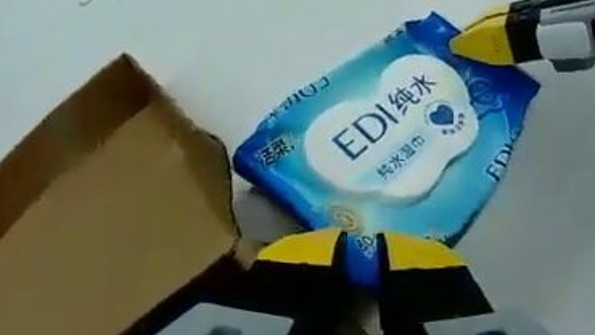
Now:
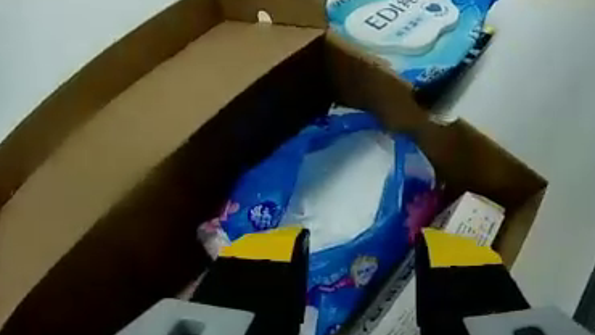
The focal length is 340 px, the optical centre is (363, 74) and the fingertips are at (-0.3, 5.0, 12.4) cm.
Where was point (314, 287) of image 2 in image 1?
out of view
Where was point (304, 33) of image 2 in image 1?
[212, 228]
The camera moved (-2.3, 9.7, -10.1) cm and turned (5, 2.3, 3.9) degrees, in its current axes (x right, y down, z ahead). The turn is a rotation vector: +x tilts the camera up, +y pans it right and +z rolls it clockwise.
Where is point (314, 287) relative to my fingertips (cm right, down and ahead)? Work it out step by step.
Same point in image 1: out of view, so can't triangulate
Estimated depth: about 15.2 cm
Right of the camera: about -2.6 cm
Down from the camera: about 11.1 cm
Offset = (right, down, depth) - fingertips = (-2.6, 11.1, 15.2) - (-0.3, 5.0, 12.4) = (-2.3, 6.1, 2.8) cm
If I closed now, would that point be between the fingertips? no
